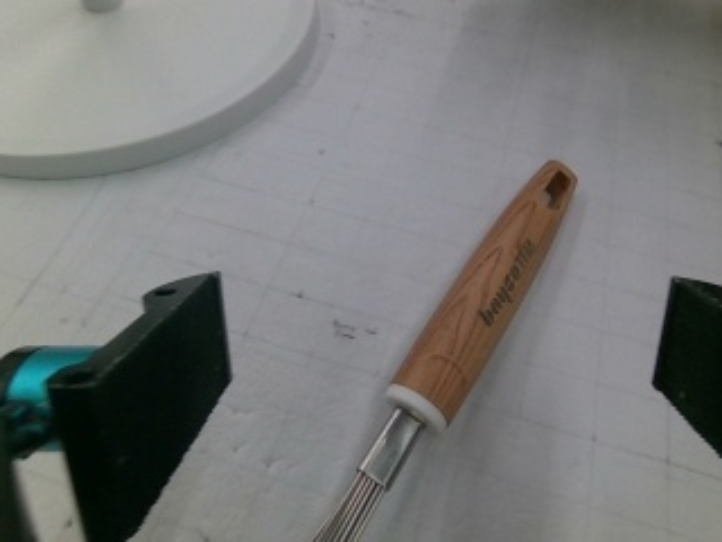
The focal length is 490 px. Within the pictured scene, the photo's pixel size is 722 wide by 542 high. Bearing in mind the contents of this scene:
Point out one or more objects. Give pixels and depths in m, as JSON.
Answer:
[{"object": "handle", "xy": [490, 296], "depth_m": 0.153}]

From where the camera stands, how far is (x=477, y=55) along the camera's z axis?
0.247 m

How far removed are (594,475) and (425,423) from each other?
0.058 m

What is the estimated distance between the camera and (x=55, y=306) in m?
0.177

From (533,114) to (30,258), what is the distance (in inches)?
8.56

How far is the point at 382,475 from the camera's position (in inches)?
5.64

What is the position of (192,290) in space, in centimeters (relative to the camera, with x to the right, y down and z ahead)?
(-3.2, 0.4, 9.5)

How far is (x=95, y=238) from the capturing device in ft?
0.626

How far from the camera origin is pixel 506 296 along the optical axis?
6.15 inches

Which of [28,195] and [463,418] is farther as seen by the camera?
[28,195]

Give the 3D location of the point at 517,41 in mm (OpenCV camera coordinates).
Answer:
(83, -121, 253)

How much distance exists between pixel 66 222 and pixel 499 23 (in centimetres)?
23.1

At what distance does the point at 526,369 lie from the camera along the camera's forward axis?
0.163 metres

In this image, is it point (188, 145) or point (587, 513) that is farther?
point (188, 145)

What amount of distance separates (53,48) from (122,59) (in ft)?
0.108

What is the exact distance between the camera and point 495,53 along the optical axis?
0.248 metres

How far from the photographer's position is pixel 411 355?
0.145 meters

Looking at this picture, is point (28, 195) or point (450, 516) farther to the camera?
point (28, 195)
